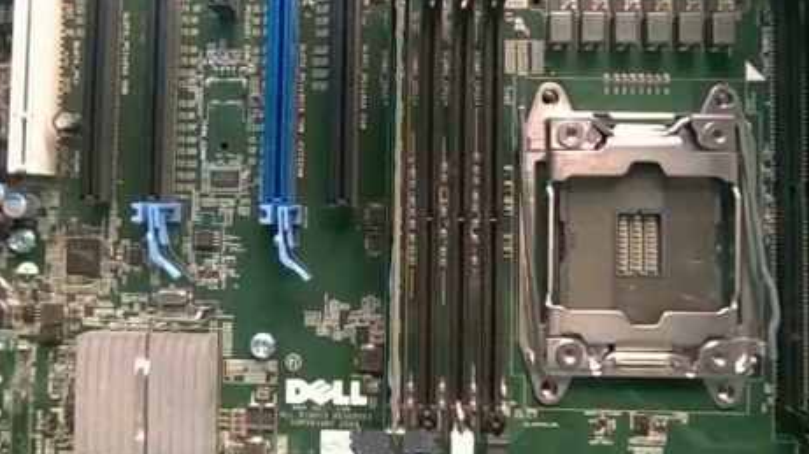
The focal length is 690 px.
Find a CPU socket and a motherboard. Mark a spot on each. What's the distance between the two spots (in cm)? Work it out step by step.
CPU socket: at (634, 218), depth: about 22.3 cm
Motherboard: at (446, 121), depth: about 22.8 cm
Gap in the image plane: about 6.8 cm
Depth gap = 22.8 - 22.3 = 0.5 cm
Distance = sqrt(gap in the image plane^2 + depth gap^2) = sqrt(6.8^2 + 0.5^2) = 6.8 cm
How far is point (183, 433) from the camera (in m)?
0.22
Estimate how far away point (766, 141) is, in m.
0.23
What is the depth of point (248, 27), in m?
0.23
